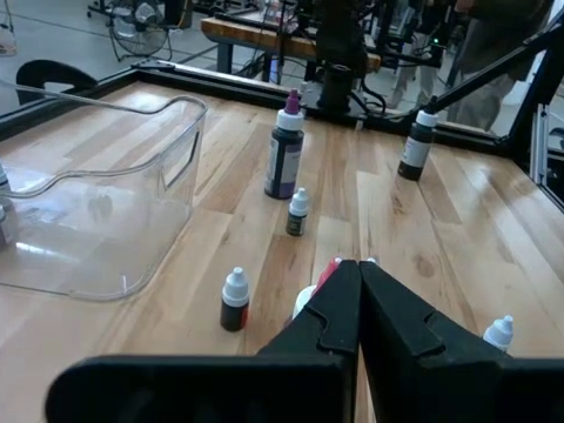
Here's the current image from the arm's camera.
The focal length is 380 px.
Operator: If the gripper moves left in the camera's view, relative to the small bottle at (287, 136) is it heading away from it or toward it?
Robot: toward it
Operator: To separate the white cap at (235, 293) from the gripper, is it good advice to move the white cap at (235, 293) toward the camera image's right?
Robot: no
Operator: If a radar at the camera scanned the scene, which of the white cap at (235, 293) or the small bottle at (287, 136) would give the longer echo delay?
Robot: the small bottle
